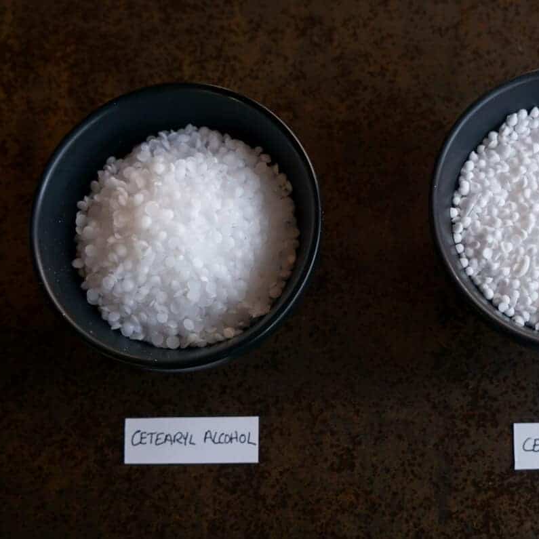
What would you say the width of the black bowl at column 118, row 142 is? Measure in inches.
Roughly 5in.

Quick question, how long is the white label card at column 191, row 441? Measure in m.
Roughly 0.06m.

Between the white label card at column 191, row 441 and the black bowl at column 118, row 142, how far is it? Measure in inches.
Roughly 5in.

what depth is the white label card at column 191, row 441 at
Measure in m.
Roughly 0.43m.

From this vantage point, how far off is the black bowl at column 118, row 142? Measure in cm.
Roughly 41cm.

